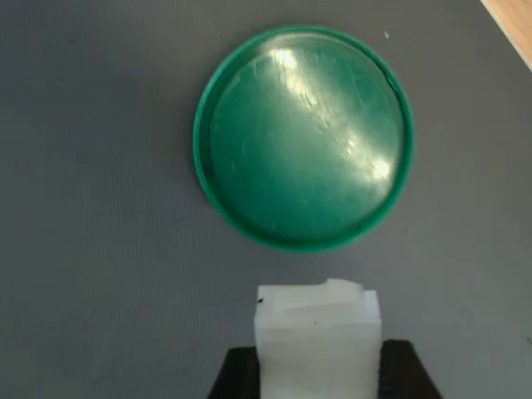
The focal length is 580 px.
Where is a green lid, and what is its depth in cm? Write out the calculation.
Position in the image: (304, 141)
Opposite edges: (303, 26), (303, 249)
Size in the image = 249 - 26 = 223 px
True size ~ 8.6 cm
Distance = focal length * true size / size in the image = 580 * 8.6 / 223 = 22.4 cm
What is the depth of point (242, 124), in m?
0.226
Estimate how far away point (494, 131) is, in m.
0.237
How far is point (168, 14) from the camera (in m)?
0.215
